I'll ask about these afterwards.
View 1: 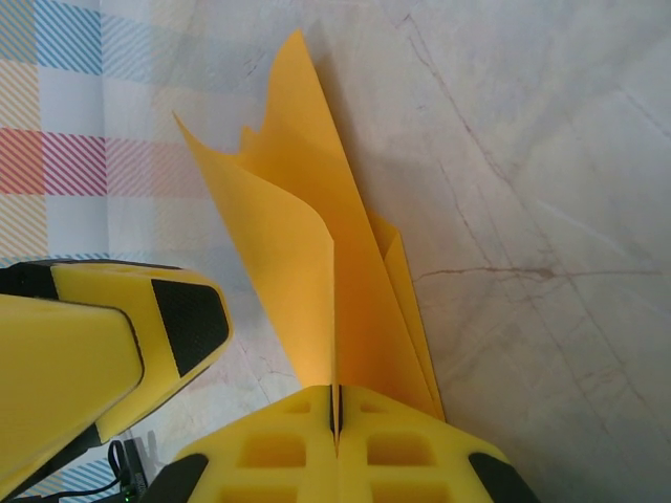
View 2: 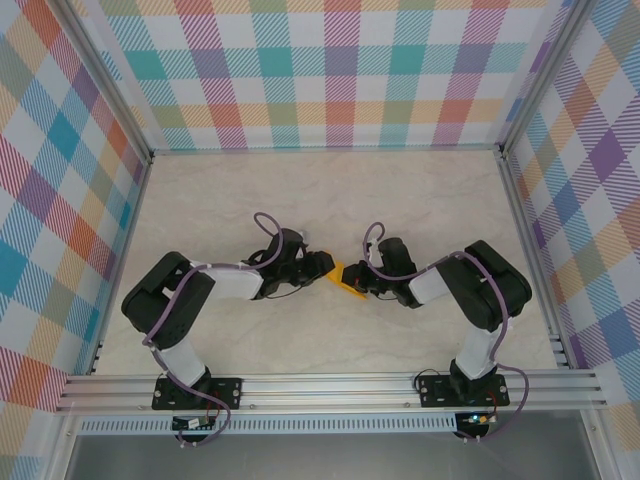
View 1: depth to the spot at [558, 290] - 0.06 m
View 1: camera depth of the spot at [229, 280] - 0.18 m
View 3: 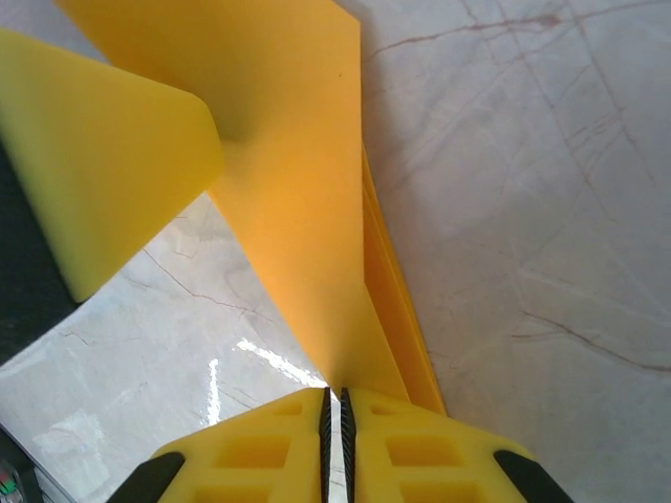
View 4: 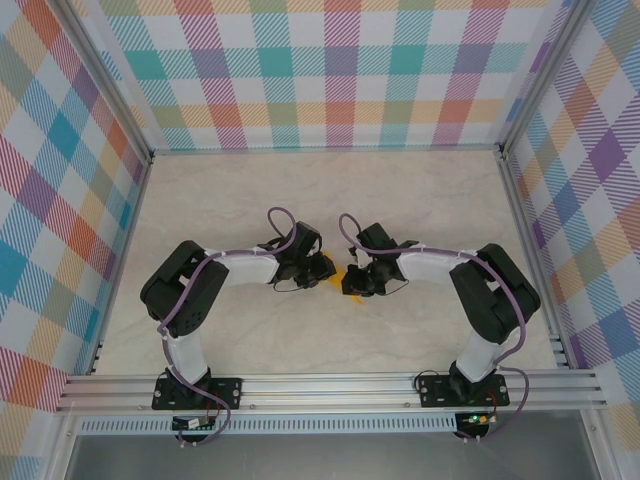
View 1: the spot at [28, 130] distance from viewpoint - 0.54 m
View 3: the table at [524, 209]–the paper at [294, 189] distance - 0.04 m
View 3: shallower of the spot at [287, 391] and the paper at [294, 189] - the paper at [294, 189]
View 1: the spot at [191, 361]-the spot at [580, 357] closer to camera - the spot at [580, 357]
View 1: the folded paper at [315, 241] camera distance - 0.10 m
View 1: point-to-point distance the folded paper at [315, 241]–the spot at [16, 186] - 0.61 m
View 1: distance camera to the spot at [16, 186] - 0.54 m
